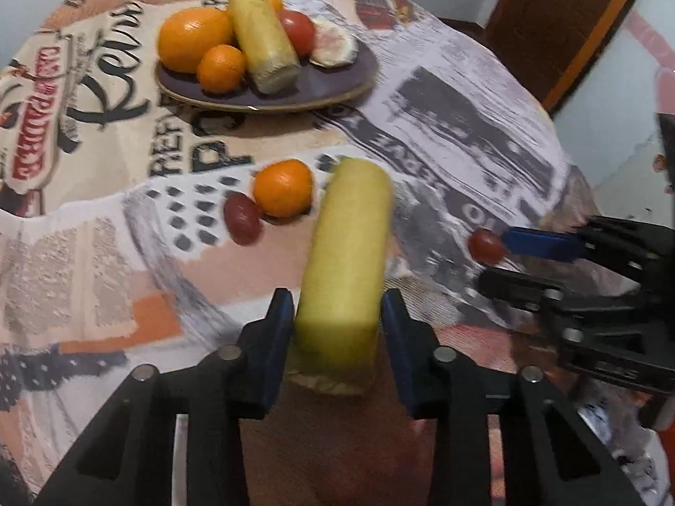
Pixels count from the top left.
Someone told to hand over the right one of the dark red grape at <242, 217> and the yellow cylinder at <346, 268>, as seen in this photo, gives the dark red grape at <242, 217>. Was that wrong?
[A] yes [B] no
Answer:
A
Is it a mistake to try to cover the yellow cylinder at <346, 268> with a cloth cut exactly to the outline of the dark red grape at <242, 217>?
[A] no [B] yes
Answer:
B
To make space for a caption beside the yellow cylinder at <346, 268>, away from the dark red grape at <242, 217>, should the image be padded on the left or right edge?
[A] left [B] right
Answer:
B
